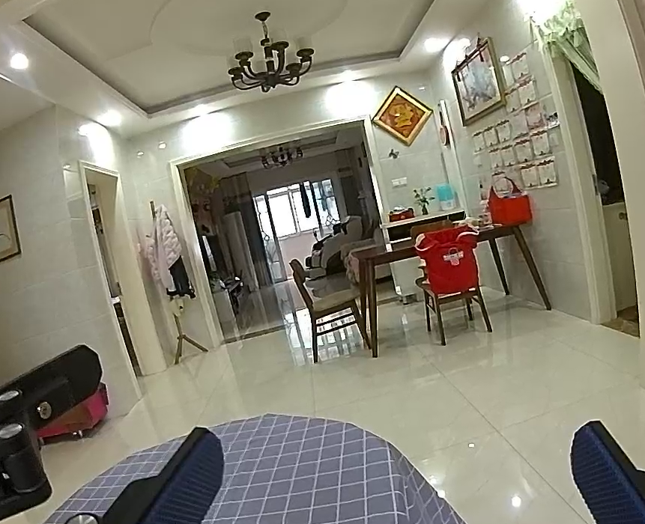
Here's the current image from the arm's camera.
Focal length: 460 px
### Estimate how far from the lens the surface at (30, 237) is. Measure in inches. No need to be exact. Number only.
124

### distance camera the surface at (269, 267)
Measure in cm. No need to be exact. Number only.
537

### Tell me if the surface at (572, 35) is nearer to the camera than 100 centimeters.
no

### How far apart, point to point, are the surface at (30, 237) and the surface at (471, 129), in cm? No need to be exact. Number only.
390

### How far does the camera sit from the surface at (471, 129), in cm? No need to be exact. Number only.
399

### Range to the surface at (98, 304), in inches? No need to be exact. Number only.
135

